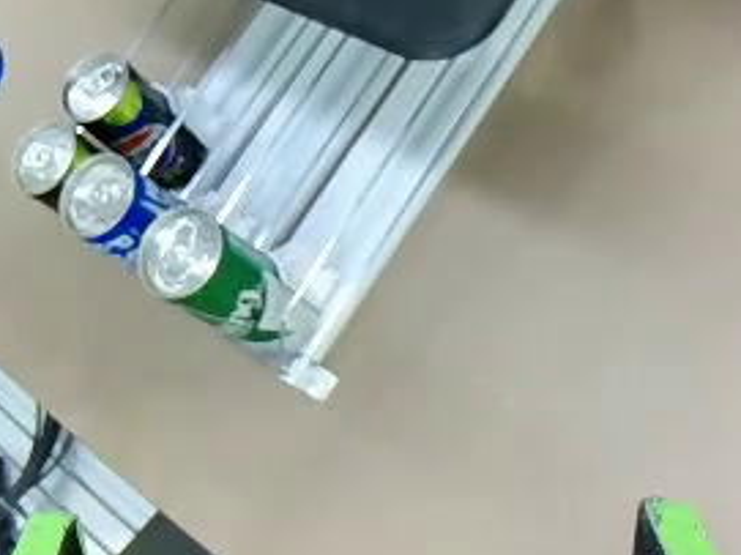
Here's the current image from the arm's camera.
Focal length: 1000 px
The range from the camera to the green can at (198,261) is 513 millimetres.
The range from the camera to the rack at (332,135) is 678 millimetres.
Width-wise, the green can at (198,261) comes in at 45 millimetres.
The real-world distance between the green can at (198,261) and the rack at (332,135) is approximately 193 millimetres.
